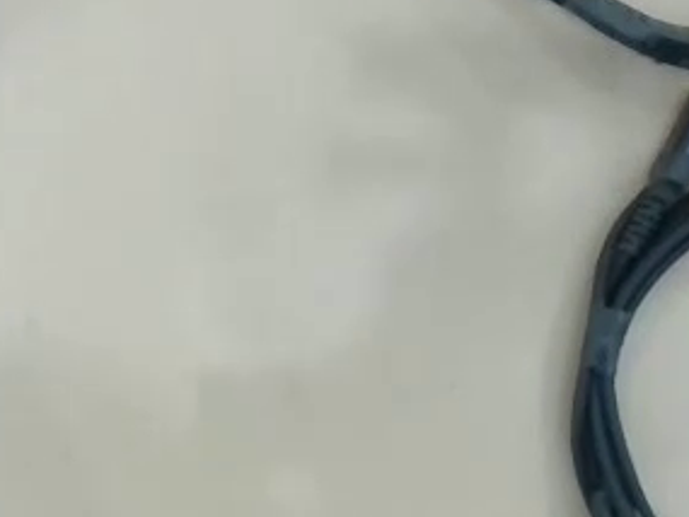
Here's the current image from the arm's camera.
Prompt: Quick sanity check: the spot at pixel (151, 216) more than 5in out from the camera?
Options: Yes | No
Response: Yes

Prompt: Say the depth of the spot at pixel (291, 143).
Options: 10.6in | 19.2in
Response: 10.6in

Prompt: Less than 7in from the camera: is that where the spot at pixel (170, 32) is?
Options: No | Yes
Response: No

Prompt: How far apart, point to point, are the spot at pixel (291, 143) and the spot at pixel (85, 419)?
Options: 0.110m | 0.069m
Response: 0.110m

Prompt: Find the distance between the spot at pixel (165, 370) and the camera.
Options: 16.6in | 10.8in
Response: 10.8in

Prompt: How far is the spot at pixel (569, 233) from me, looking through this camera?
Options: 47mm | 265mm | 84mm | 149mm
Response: 265mm

